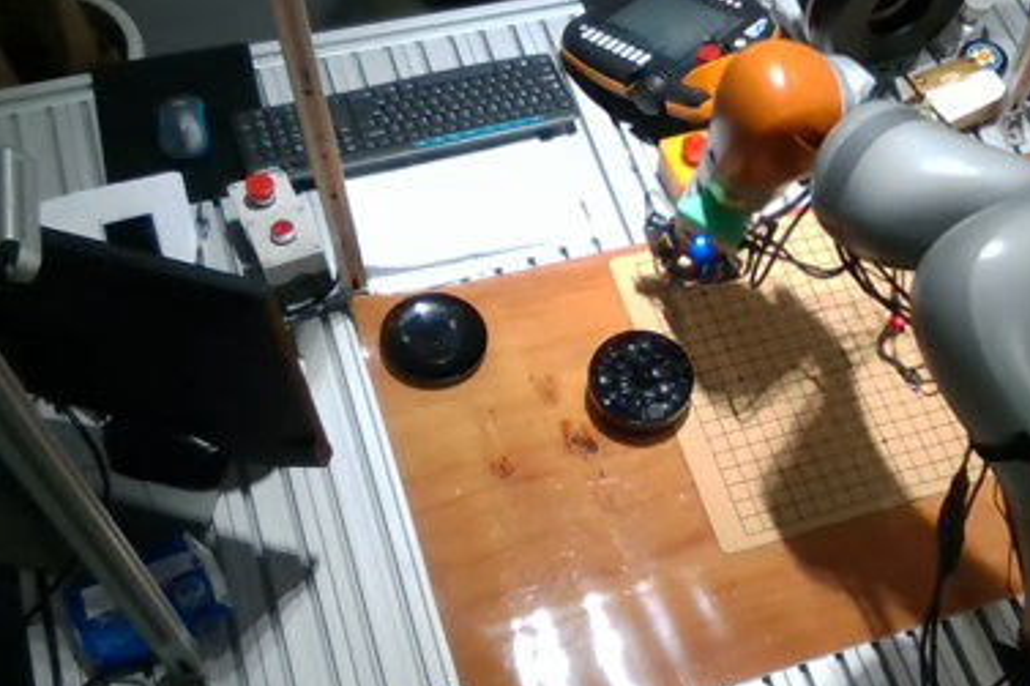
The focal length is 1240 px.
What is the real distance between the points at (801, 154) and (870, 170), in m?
0.181
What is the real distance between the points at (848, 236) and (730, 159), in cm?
21.9
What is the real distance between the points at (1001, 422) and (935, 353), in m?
0.072
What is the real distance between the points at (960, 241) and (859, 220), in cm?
15.2
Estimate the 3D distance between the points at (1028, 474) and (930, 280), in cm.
17.0
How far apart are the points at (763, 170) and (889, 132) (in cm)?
21.2
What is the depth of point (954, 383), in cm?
95.5
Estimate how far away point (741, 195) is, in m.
1.321
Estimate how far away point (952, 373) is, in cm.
94.9
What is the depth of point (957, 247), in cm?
94.1
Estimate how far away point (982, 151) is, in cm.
104.7
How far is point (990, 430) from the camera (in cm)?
96.3
